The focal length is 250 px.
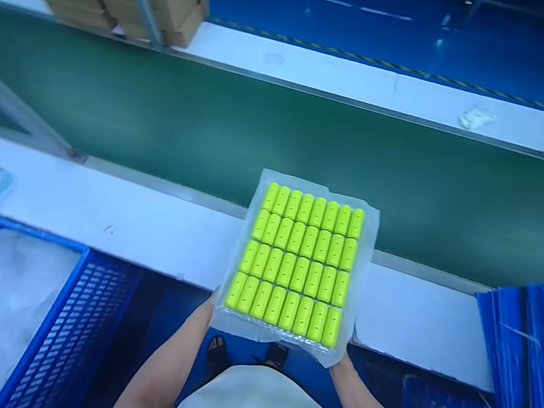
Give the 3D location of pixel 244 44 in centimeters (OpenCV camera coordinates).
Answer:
(-13.8, -80.6, 126.2)

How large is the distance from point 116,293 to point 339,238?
3.080 ft

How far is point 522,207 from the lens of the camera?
1.07m

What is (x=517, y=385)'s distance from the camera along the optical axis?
0.61 metres

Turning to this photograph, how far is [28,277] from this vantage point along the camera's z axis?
2.820ft

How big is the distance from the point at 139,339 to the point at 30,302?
71.6 cm

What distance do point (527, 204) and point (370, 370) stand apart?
108.9 cm

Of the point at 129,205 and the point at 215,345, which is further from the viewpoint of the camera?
the point at 215,345

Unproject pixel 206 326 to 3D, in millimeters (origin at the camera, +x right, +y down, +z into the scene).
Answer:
(-150, 281, 572)

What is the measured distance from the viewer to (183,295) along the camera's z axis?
157.7cm

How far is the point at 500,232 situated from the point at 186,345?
54.28 inches

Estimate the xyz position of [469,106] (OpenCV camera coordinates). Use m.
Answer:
(0.899, -0.445, 1.135)

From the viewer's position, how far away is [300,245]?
1.987ft

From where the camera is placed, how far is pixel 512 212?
110.2cm

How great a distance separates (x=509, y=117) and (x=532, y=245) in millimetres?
539

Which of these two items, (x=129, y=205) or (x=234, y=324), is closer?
(x=234, y=324)

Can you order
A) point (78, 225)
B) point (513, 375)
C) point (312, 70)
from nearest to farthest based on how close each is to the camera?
1. point (513, 375)
2. point (78, 225)
3. point (312, 70)

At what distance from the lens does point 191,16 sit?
3.970ft

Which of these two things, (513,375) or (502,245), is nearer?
(513,375)

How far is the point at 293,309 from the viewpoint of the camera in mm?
539

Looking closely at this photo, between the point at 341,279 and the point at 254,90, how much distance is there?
33.77 inches

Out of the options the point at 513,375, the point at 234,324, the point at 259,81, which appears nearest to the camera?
the point at 234,324

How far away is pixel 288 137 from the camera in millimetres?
1112
